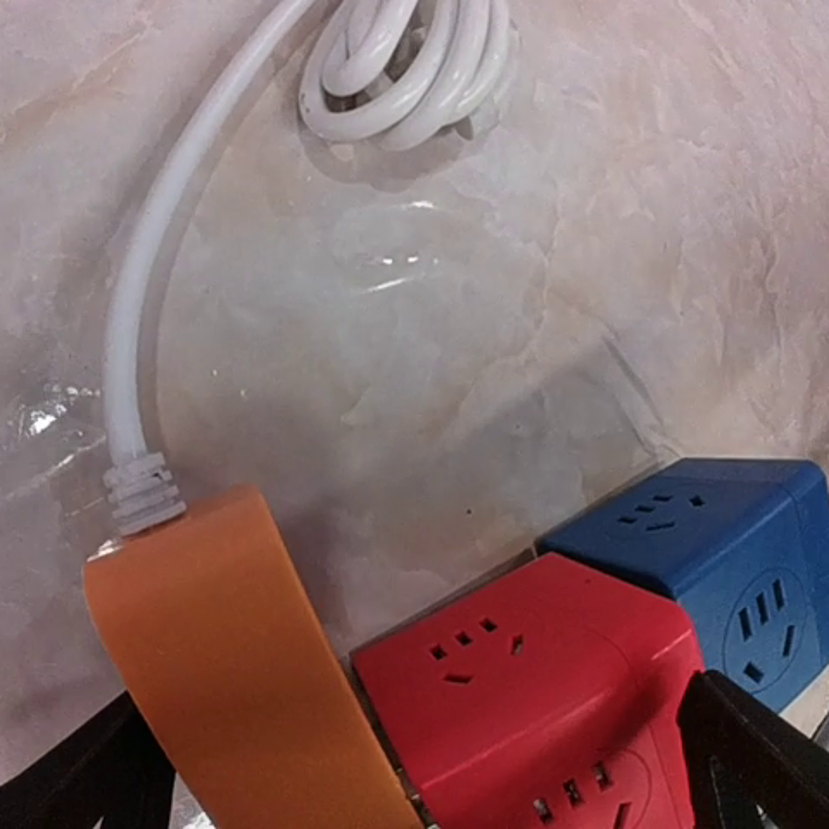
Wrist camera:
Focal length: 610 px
Question: Reading the scene left to right like a line of text, which comes first, the orange socket strip or the red block near (525, 700)?
Answer: the orange socket strip

Question: If we want the orange socket strip and the red block near (525, 700) less likely to touch, which way should the orange socket strip be nudged sideways in the picture, right or left?
Answer: left

